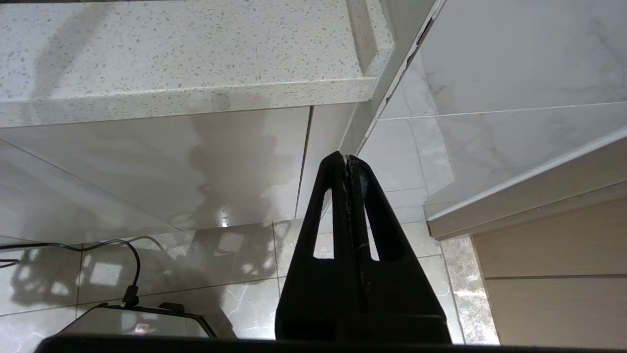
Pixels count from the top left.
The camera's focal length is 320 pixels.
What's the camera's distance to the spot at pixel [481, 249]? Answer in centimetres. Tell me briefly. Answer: It's about 95.9 cm away.
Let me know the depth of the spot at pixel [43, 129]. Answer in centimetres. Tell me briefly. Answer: Approximately 31.0 cm.
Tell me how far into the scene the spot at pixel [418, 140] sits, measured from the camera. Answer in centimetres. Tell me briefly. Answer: 40.2 cm from the camera.
